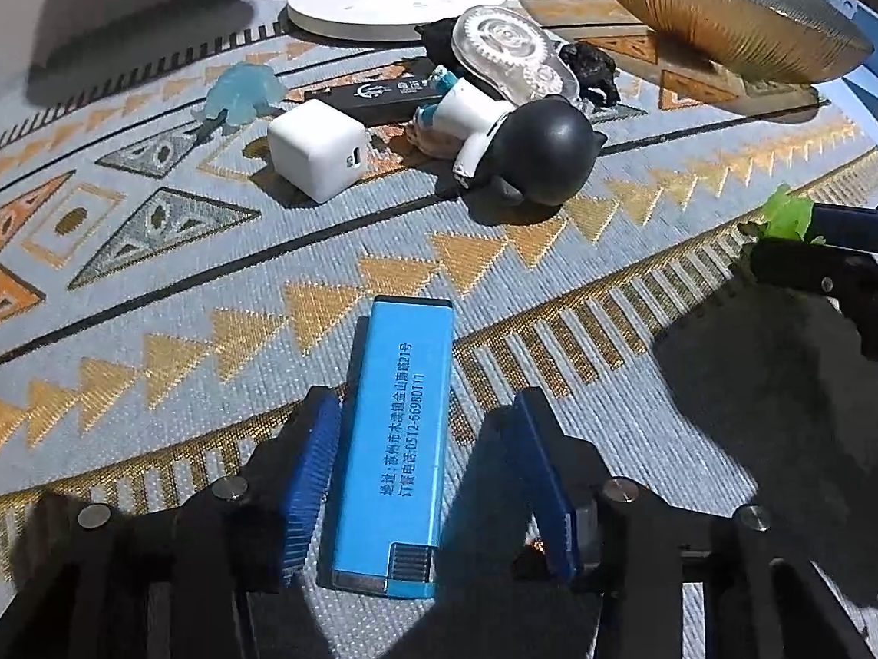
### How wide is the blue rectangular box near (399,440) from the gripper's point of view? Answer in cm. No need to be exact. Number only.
2

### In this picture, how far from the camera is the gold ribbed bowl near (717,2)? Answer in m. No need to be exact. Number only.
0.20

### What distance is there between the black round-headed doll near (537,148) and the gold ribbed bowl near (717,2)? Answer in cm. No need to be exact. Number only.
18

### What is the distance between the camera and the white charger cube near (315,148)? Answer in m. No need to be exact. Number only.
0.16

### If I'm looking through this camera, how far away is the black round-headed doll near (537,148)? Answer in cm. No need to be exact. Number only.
15

